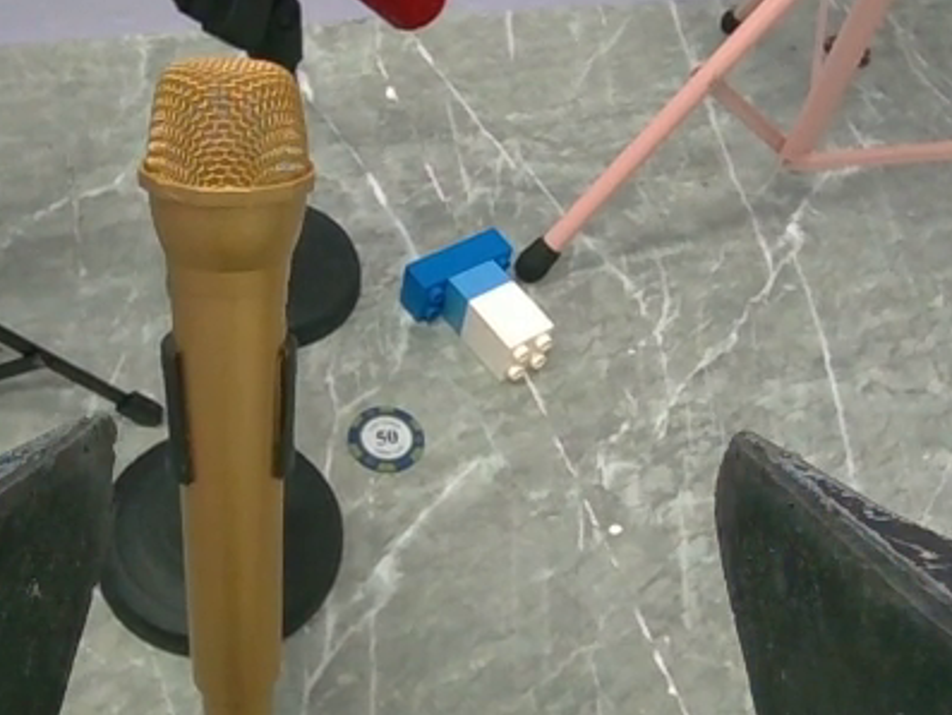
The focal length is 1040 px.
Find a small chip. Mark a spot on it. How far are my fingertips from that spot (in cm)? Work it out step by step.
Where the fingertips would meet: pixel (412, 445), depth ~ 14.9 cm
Small chip: pixel (387, 440), depth ~ 54.3 cm
Ahead = object depth - fingertip depth = 54.3 - 14.9 = 39.4 cm
Right of the fingertips ~ -3.0 cm
Down from the fingertips ~ 4.4 cm
Straight-line distance = sqrt(ahead**2 + right**2 + down**2) = sqrt(39.4**2 + (-3.0)**2 + 4.4**2) = 39.8 cm
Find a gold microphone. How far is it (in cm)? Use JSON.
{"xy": [231, 389], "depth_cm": 31.3}
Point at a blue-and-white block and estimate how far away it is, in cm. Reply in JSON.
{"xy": [478, 298], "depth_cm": 57.6}
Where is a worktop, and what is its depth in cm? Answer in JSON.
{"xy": [785, 365], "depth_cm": 62.4}
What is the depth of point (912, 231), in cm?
72.7
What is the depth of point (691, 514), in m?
0.546
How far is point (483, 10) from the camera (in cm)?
81.8
